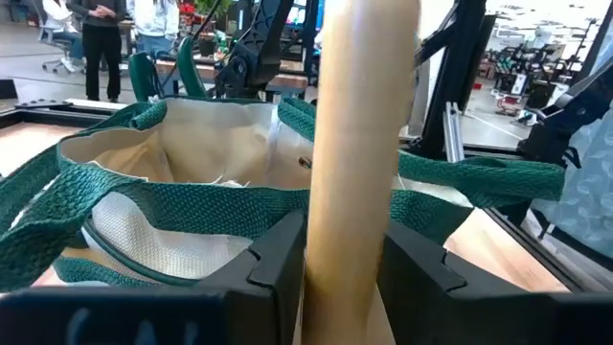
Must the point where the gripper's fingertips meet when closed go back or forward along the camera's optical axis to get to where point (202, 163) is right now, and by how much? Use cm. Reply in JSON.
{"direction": "forward", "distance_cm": 11.0}

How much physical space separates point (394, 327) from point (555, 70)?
5822mm

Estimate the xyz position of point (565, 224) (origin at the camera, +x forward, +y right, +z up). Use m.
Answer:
(1.867, 1.566, -0.302)

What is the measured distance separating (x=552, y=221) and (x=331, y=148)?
2.439 meters

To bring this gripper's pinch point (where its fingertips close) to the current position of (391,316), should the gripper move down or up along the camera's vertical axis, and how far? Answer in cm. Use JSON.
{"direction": "down", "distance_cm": 2.0}

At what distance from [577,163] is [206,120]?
0.728 m

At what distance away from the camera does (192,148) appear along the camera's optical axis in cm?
21.7

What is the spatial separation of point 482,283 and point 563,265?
1.178ft

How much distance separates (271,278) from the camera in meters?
0.062

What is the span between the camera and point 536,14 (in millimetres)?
4347

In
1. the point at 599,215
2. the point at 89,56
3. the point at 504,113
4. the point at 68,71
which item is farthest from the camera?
the point at 504,113

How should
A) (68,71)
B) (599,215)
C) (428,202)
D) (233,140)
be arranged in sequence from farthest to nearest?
(68,71) > (599,215) > (233,140) > (428,202)

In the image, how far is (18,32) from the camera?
4201 mm

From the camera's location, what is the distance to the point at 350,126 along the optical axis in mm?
71

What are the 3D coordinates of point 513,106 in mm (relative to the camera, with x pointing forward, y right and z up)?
(4808, 3213, 1068)

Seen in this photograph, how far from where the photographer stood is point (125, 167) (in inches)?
6.87

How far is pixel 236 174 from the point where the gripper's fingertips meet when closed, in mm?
129

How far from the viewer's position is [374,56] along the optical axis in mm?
66

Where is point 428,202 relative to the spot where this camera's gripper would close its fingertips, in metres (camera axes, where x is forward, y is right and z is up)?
(0.000, 0.033, 0.009)

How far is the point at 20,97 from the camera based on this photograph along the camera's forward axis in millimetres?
3178

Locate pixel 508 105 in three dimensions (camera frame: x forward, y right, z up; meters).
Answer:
(4.850, 3.149, 1.092)

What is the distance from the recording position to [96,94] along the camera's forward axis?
3.539 meters

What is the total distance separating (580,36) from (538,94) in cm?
83.7

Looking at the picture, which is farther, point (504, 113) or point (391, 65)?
point (504, 113)

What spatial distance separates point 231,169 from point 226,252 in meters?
0.119

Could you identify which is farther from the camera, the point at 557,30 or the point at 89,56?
the point at 557,30

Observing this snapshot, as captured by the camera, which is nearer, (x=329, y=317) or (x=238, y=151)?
(x=329, y=317)
